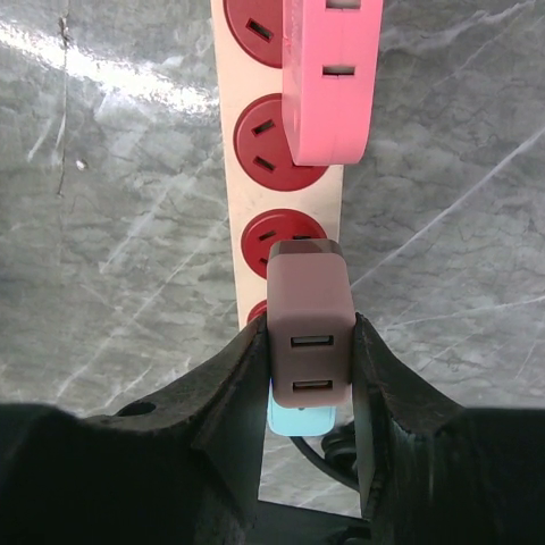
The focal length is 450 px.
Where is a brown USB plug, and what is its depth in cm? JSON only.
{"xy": [310, 308], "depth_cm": 12.8}
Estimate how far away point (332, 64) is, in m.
0.094
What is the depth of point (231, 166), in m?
0.169
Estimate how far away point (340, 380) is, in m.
0.140
